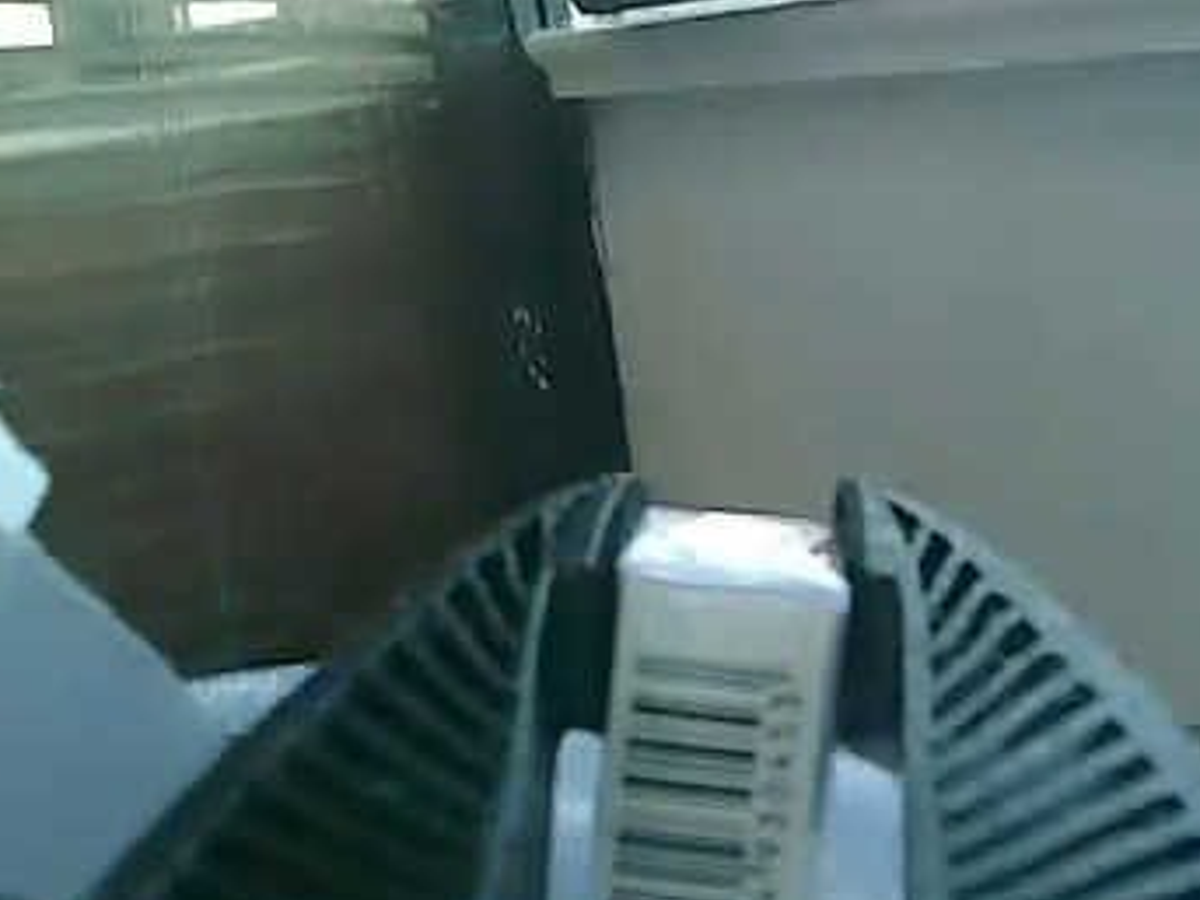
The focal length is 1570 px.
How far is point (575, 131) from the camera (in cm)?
77.3
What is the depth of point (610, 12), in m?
0.71
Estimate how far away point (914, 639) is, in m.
0.11
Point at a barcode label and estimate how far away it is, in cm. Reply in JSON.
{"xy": [704, 754], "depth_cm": 11.5}
